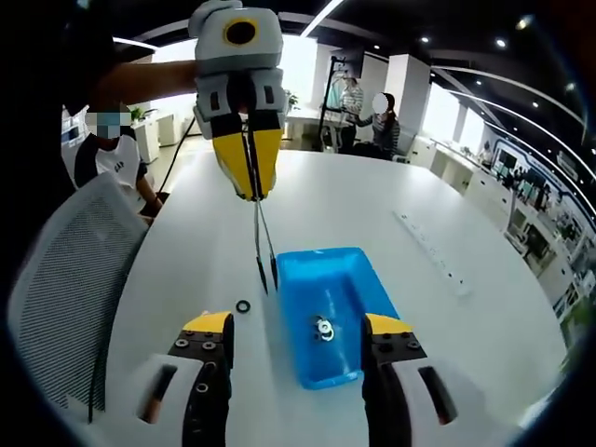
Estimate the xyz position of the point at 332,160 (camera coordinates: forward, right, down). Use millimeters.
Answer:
(738, 132, -265)

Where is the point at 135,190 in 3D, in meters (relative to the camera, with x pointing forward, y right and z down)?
(0.663, -0.754, -0.172)

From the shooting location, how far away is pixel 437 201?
58.8 centimetres

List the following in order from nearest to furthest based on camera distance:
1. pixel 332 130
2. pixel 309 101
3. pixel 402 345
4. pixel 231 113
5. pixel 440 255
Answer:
pixel 402 345 → pixel 231 113 → pixel 440 255 → pixel 332 130 → pixel 309 101

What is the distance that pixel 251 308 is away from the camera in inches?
9.21

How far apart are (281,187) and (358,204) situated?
19.9 centimetres

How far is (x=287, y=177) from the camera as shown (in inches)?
21.87

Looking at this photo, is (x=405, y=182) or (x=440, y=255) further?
(x=405, y=182)

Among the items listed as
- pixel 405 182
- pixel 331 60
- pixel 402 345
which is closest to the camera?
pixel 402 345

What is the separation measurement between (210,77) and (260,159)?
102 mm

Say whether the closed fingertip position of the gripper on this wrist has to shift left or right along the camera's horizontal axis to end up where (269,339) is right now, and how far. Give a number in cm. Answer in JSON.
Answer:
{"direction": "left", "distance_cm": 3.9}

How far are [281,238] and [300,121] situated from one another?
2.082 m

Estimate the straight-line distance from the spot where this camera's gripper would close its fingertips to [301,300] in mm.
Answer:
131

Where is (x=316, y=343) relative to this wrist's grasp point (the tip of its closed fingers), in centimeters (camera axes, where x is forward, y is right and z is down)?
(7.8, 1.6, 7.4)

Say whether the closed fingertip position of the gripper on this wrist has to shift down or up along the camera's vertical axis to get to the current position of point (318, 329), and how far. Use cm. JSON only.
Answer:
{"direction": "down", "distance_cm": 6.1}

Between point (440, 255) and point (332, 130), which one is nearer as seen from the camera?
point (440, 255)

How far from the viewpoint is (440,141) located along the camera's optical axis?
3.609 meters

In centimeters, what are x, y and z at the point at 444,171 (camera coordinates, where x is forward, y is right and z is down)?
(245.6, 234.9, -90.6)

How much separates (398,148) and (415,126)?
2.350 meters

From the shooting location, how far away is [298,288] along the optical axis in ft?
0.873

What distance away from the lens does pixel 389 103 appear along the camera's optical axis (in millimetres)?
1610

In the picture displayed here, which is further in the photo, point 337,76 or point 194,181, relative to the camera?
point 337,76

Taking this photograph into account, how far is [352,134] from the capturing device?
2.229 meters

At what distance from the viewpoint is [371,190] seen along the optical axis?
0.558m

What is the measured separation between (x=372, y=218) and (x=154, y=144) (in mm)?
3645

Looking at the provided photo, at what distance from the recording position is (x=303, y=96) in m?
3.229

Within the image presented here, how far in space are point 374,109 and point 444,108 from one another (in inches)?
144.57
